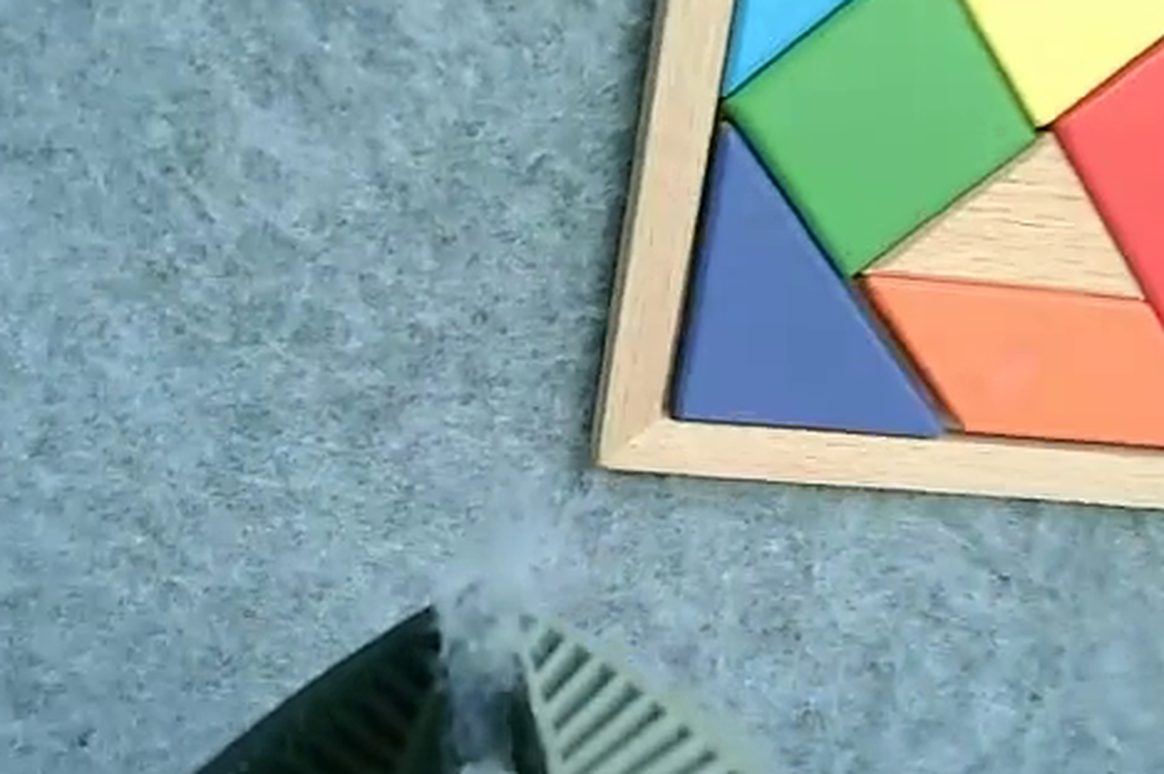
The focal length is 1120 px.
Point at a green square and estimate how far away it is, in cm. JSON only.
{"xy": [889, 107], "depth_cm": 17.0}
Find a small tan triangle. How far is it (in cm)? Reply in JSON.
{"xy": [1028, 229], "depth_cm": 18.0}
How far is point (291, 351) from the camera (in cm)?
18.8
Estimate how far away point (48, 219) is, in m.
0.177
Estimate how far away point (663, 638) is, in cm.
21.4
